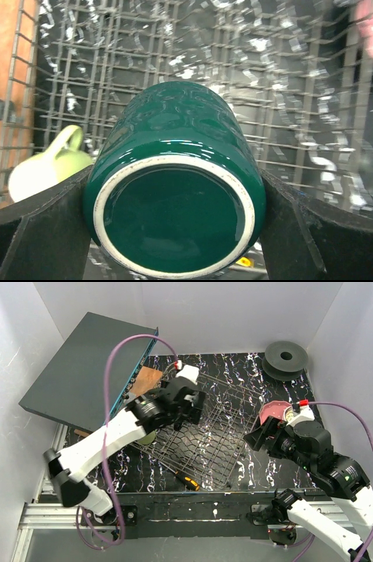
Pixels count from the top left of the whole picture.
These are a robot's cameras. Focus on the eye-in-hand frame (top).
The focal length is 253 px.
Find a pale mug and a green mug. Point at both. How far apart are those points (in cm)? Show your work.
Pale mug: at (45, 169), depth ≈ 28.6 cm
Green mug: at (182, 122), depth ≈ 10.8 cm
Difference across the image ≈ 16.0 cm
Depth difference = 28.6 - 10.8 = 17.8 cm
Distance = sqrt(difference across the image^2 + depth difference^2) = sqrt(16.0^2 + 17.8^2) = 23.9 cm
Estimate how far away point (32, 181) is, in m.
0.284
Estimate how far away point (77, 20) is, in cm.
40.2
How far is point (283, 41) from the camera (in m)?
0.401
